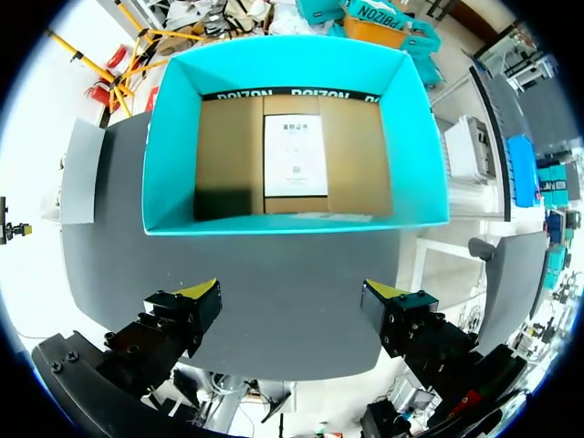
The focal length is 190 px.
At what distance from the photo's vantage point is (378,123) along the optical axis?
1.125ft

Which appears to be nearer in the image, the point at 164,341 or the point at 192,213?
the point at 164,341

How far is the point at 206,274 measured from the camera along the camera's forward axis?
0.349 metres

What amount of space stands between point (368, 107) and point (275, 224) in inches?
12.70

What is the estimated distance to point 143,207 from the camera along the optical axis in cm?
19.0

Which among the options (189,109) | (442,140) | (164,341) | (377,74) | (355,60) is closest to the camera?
(164,341)

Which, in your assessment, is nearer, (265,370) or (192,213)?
(192,213)

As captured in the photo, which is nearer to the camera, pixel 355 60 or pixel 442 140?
pixel 355 60

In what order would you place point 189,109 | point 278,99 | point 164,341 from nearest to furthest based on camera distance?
point 164,341 → point 189,109 → point 278,99

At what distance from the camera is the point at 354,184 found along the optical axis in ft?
1.139

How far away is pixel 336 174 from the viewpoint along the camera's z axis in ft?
1.138

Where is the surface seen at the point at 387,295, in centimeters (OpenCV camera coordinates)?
(5.0, 4.2, 8.8)

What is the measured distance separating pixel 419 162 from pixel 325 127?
18.8 centimetres

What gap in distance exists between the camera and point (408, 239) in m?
0.560

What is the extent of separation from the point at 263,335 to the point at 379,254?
0.294m

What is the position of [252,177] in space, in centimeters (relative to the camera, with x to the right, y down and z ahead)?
(-7.5, -7.2, 34.5)

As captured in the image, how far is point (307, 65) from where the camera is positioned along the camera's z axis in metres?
0.256

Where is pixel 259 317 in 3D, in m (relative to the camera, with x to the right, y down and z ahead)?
(-0.068, 0.204, 0.351)

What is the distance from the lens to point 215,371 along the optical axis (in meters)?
0.351

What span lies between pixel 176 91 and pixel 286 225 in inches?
11.46

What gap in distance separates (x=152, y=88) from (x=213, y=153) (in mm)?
1722

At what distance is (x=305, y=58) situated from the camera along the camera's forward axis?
24.0 centimetres

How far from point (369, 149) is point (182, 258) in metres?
0.439
